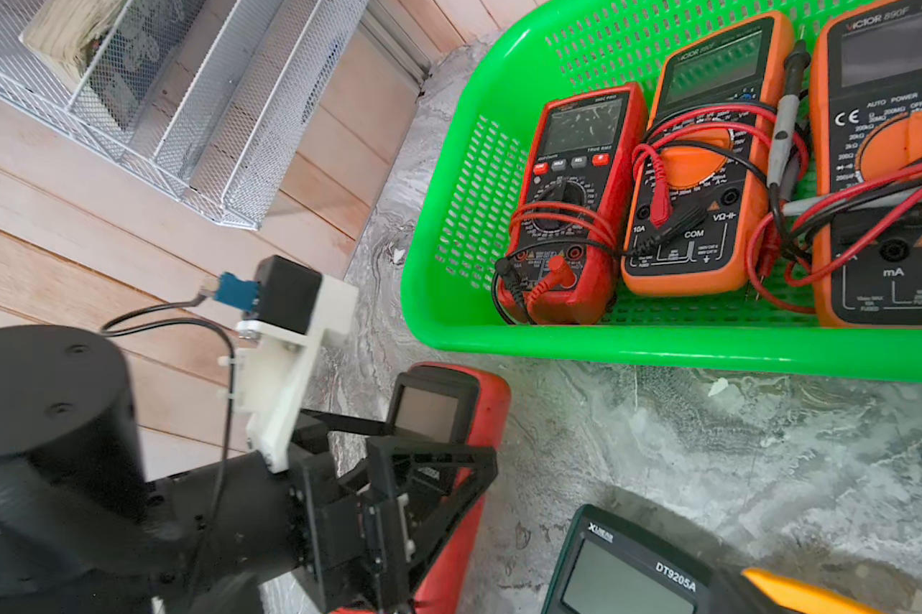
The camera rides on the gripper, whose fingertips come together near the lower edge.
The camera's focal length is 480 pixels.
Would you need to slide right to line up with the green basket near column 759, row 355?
Yes.

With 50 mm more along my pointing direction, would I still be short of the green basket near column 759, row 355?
Yes.

